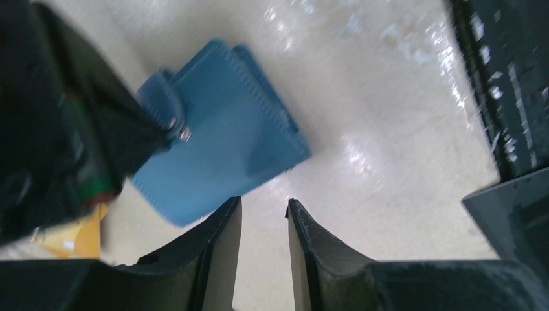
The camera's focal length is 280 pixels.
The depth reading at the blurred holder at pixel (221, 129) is 15.6 cm.
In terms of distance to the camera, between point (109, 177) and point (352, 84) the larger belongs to point (352, 84).
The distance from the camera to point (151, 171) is 16.9 cm.
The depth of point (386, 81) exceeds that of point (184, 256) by 7.2 cm.
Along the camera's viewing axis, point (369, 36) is 13.8 cm out.
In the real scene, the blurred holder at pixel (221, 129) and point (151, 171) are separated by 5.3 cm, point to point.
